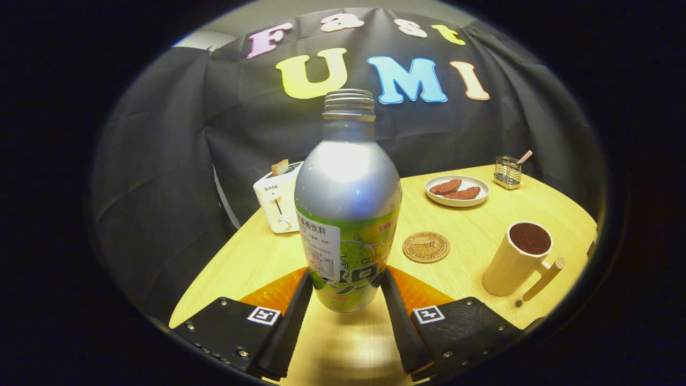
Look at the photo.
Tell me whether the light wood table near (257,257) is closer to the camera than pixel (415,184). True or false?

True

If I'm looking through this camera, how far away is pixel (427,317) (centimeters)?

6.0 cm

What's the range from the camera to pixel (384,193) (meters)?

0.083 m

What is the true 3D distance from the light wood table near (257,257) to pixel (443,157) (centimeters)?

83.4 cm

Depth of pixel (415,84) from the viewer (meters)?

0.566 m

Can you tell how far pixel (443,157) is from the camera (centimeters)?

71.0 cm

